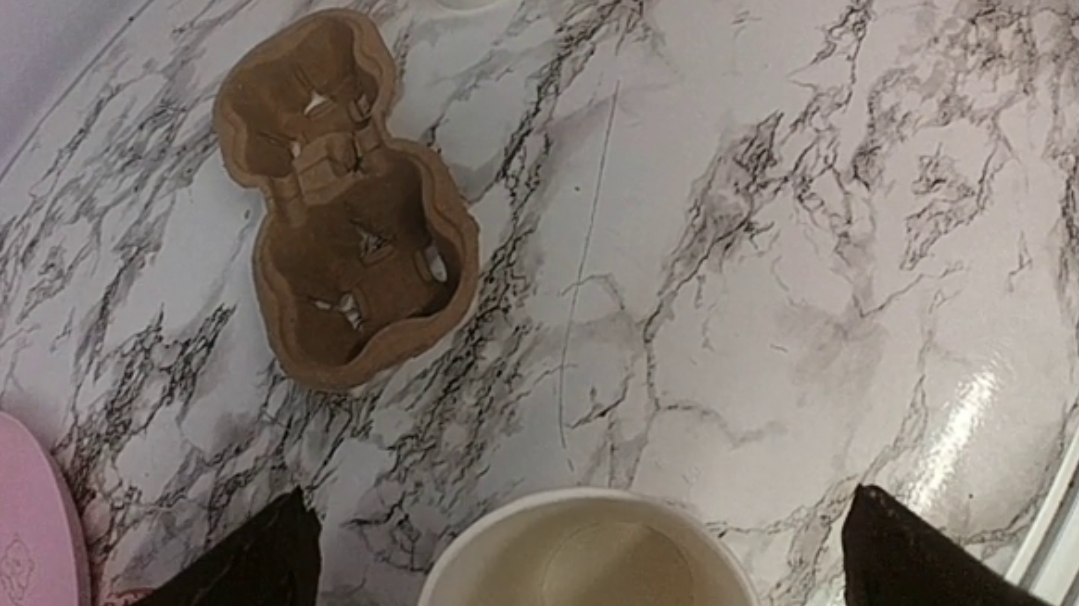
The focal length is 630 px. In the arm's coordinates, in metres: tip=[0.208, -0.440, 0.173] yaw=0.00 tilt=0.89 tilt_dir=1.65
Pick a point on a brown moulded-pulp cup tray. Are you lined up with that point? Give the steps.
Brown moulded-pulp cup tray: pixel (366, 258)
Spot straight below the gripper: (623, 513)
Error right in the image ≈ -0.122 m
Error up in the image ≈ 0.118 m
Image right, in the arm's axes = (cos(yaw), sin(yaw)) = (cos(0.00), sin(0.00)) = (1.000, 0.000)
Image up, in the arm's axes = (-sin(yaw), cos(yaw)) = (0.000, 1.000)
Move = error right × image right + error up × image up = -0.122 × (1.000, 0.000) + 0.118 × (0.000, 1.000) = (-0.122, 0.118) m
Target = tip + move = (0.208, -0.440) + (-0.122, 0.118) = (0.086, -0.322) m
Distance to move = √((-0.122)² + 0.118²) = 0.170 m
Lined up (within 0.02 m)? 0.170 ≥ 0.02, so no
